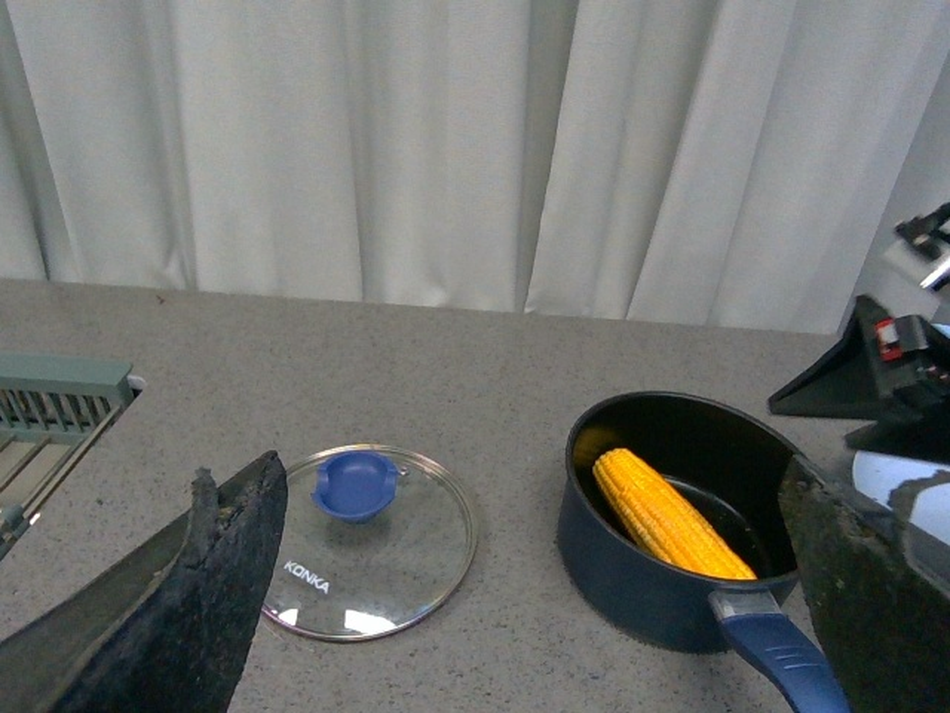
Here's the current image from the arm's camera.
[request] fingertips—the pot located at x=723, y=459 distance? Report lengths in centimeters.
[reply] 39.7 cm
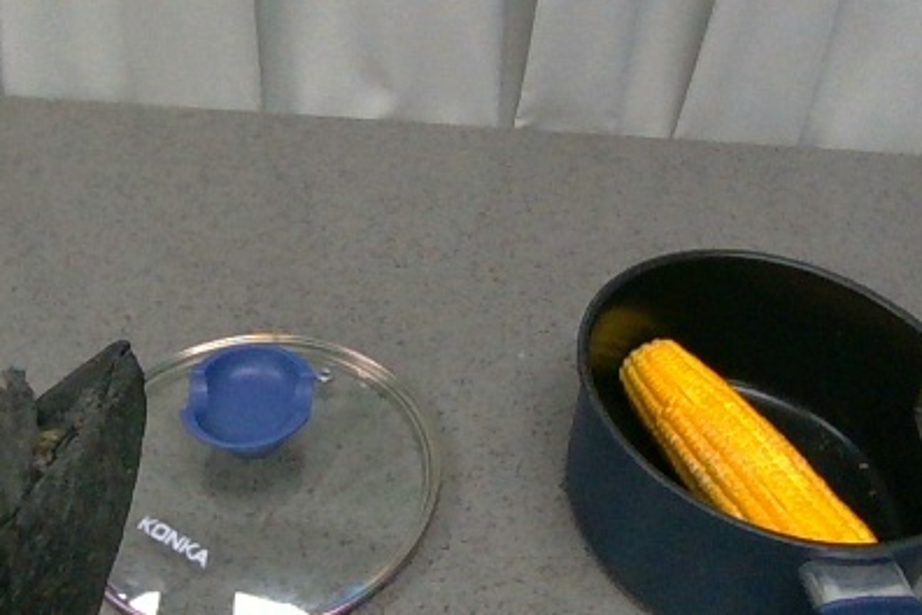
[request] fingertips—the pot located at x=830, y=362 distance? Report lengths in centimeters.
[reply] 39.7 cm
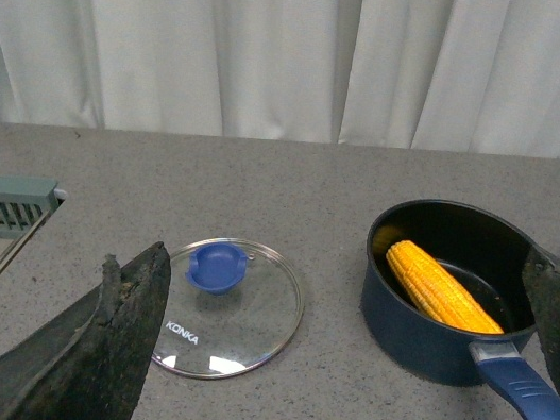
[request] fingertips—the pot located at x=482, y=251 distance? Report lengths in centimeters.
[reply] 39.6 cm
